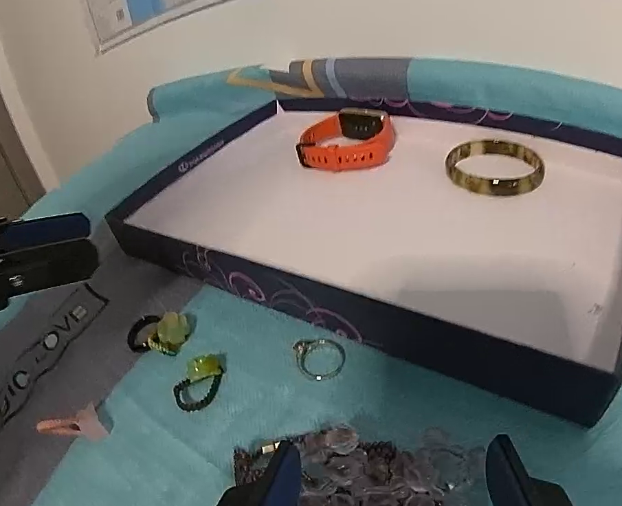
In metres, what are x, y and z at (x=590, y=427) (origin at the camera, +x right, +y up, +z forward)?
(0.092, -0.055, 0.108)

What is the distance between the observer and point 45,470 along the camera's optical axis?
15.5cm

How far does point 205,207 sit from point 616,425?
0.900 feet

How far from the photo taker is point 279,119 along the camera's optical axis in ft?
1.21

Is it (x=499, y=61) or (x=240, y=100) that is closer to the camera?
(x=499, y=61)

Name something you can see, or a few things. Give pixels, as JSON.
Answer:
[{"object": "bead bracelet", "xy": [372, 484]}]

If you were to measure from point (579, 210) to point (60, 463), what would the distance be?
0.980 ft

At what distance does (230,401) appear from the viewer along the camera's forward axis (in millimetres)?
160

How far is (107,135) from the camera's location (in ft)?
2.74

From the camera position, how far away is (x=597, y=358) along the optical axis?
12.8 centimetres

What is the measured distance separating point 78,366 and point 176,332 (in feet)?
0.24

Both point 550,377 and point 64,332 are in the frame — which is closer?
point 550,377

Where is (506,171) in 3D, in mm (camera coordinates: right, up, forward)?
(119, 56, 243)

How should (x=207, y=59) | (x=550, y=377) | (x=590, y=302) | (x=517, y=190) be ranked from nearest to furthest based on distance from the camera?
(x=550, y=377), (x=590, y=302), (x=517, y=190), (x=207, y=59)

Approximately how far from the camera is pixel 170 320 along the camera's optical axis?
19.6 centimetres

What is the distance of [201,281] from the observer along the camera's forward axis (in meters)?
0.23

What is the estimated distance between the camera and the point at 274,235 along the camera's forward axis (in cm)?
24.1

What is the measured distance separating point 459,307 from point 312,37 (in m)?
0.36
